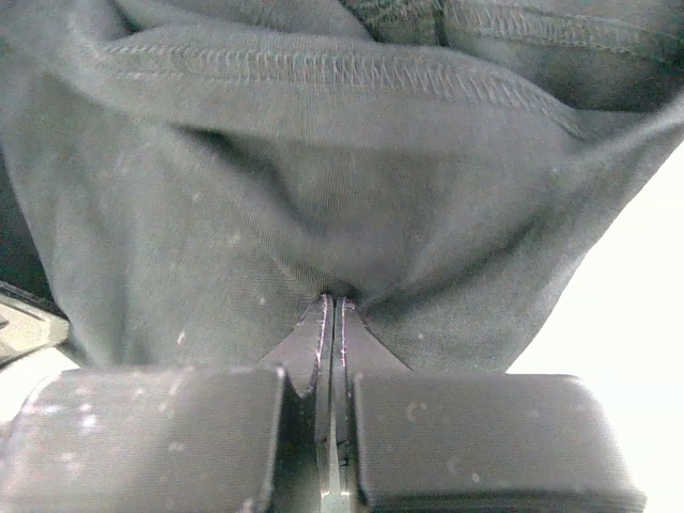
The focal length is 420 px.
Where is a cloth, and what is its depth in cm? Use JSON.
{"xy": [221, 162], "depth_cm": 13.8}
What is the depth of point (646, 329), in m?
0.159
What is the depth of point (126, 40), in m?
0.134
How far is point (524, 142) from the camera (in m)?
0.120
